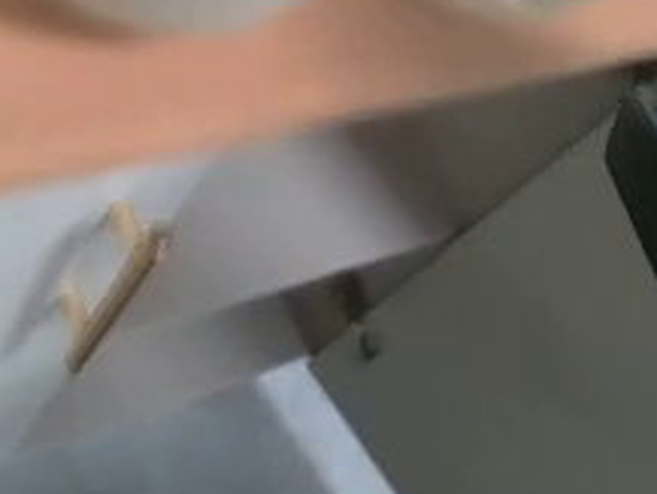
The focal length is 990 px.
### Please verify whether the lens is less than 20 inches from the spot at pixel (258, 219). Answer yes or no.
no

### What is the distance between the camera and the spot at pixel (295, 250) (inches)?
The photo places the spot at pixel (295, 250) at a depth of 30.8 inches.

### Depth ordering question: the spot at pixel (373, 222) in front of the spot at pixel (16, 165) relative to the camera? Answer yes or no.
no

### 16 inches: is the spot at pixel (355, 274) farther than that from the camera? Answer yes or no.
yes

